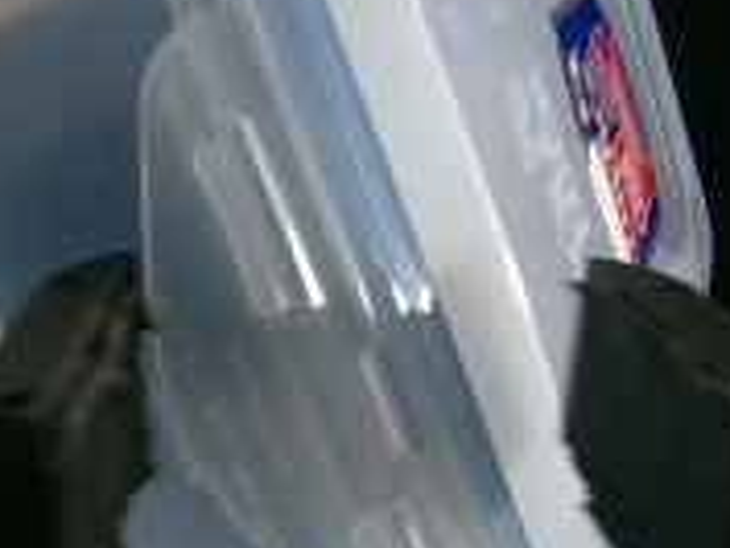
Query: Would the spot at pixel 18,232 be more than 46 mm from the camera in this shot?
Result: Yes.
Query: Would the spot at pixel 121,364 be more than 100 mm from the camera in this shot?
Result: No.
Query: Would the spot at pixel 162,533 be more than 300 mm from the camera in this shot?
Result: No.
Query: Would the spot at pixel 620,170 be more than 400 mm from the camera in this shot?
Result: No.
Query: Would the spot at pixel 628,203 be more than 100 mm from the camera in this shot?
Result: Yes.
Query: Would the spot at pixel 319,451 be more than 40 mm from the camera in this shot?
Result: Yes.
